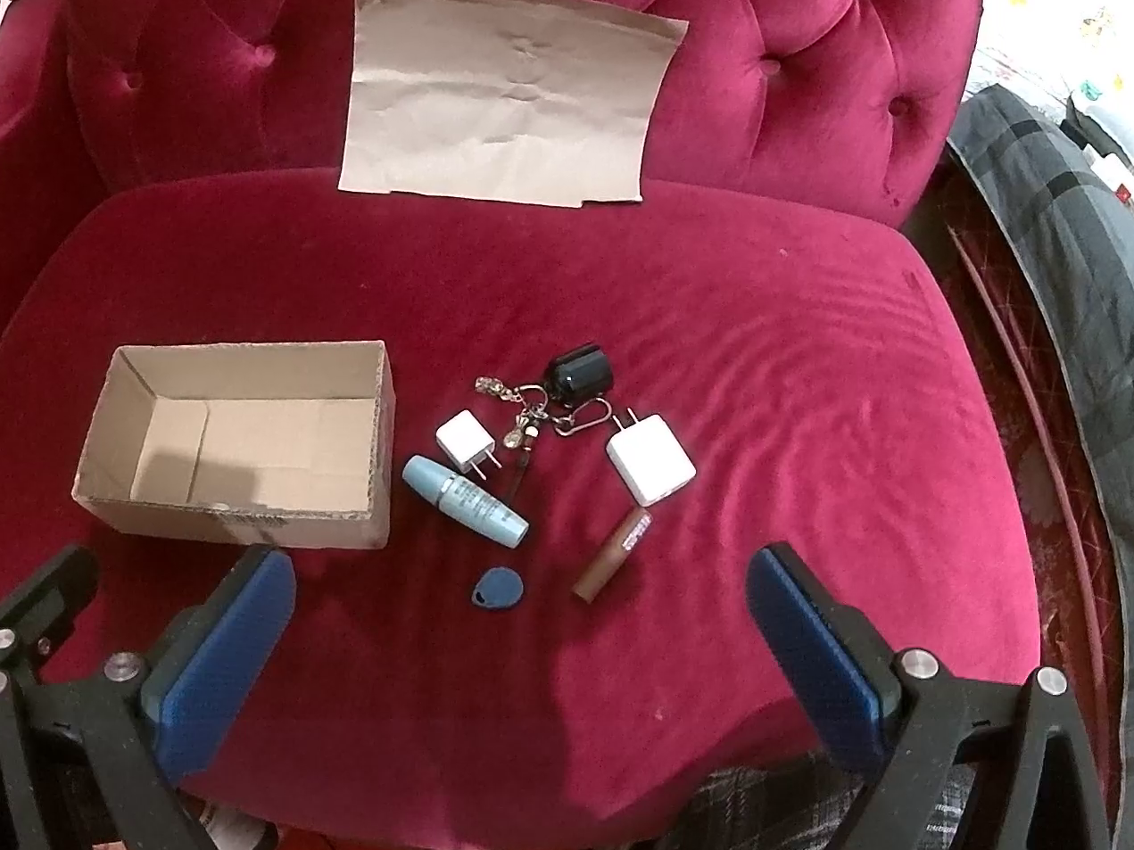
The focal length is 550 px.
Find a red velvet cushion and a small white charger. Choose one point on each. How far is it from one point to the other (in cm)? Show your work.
Red velvet cushion: at (795, 343), depth ≈ 45.0 cm
Small white charger: at (647, 452), depth ≈ 36.1 cm
Gap in the image plane ≈ 17.9 cm
Depth gap = 45.0 − 36.1 = 8.9 cm
Distance = √(gap in the image plane² + depth gap²) = √(17.9² + 8.9²) = 20.0 cm
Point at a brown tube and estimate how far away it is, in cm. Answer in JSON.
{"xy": [632, 528], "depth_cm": 34.2}
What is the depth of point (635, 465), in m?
0.36
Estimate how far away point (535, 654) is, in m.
0.31
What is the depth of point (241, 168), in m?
0.54
